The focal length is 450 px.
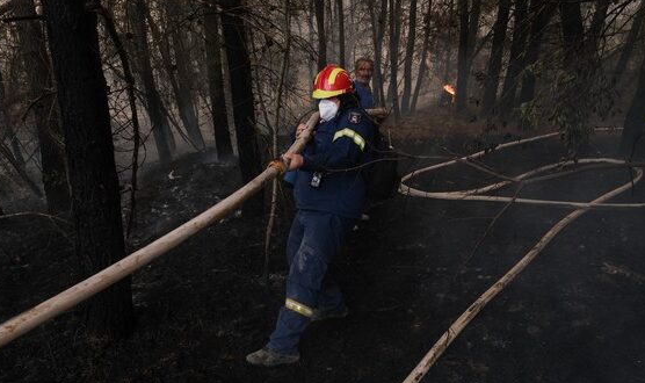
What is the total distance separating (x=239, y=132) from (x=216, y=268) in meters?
1.66

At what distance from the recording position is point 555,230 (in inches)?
189

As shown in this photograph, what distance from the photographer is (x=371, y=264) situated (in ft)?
16.0

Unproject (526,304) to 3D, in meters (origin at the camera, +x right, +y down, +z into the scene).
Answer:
(1.75, 0.97, 3.88)

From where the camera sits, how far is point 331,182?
12.0 feet

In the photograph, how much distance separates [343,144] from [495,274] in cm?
211

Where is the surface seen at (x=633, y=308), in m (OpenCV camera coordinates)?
(2.54, 0.95, 3.69)

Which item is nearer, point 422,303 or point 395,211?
point 422,303

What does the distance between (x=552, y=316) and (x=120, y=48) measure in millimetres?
3948

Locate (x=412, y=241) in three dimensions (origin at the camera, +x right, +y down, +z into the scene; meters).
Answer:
(1.04, 0.59, 5.24)

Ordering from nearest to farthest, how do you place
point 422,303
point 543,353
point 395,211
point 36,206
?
point 543,353 → point 422,303 → point 395,211 → point 36,206

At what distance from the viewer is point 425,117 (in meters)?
12.9

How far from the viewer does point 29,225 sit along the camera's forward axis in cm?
651

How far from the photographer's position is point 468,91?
1427 cm

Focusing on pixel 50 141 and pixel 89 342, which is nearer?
pixel 89 342

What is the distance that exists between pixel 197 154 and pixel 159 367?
21.0 ft

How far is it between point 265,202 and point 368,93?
2.18 meters

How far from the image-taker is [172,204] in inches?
278

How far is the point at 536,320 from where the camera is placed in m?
3.69

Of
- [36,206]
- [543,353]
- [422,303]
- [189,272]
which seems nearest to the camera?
[543,353]

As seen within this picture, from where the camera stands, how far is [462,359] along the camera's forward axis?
3399mm

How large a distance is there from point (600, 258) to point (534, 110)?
1.60 metres

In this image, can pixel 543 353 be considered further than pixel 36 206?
No
